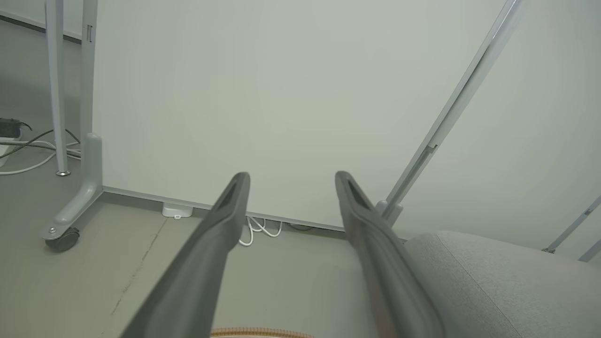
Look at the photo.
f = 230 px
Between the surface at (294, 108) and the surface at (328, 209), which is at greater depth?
the surface at (328, 209)
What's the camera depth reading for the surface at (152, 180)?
approx. 27 inches
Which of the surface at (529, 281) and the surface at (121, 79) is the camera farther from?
the surface at (121, 79)
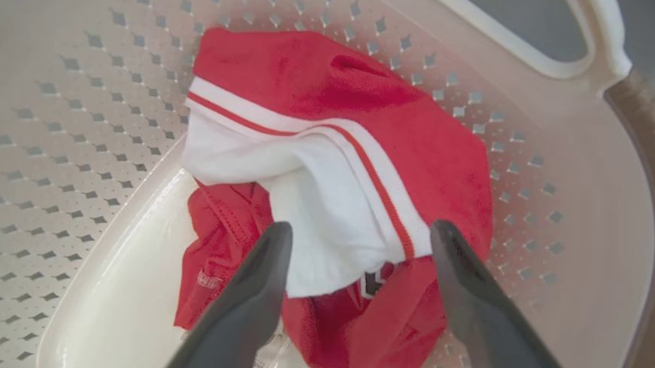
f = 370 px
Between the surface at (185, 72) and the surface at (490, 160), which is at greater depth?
the surface at (185, 72)
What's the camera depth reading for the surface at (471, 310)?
approx. 3 inches
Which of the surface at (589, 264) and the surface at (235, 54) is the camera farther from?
the surface at (235, 54)
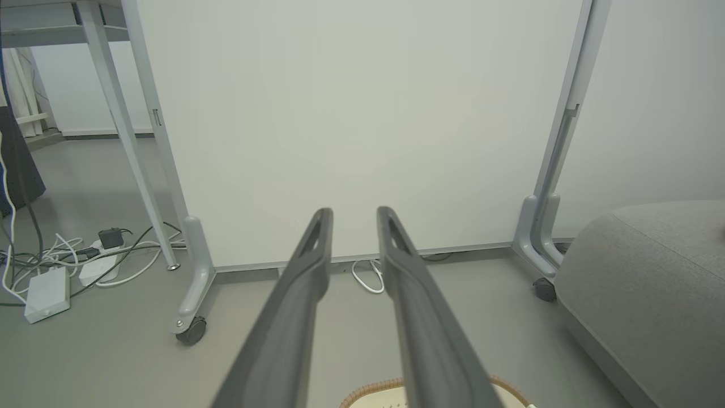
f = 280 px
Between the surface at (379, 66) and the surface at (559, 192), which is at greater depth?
the surface at (559, 192)
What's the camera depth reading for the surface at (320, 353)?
approx. 25 inches
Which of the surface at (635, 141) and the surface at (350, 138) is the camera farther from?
the surface at (635, 141)
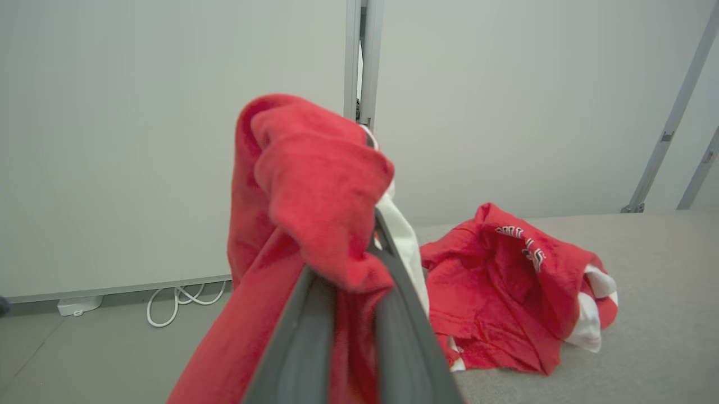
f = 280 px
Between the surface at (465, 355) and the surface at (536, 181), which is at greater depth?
the surface at (536, 181)
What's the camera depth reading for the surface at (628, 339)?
approx. 10 inches
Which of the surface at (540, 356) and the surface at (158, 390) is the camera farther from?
the surface at (158, 390)
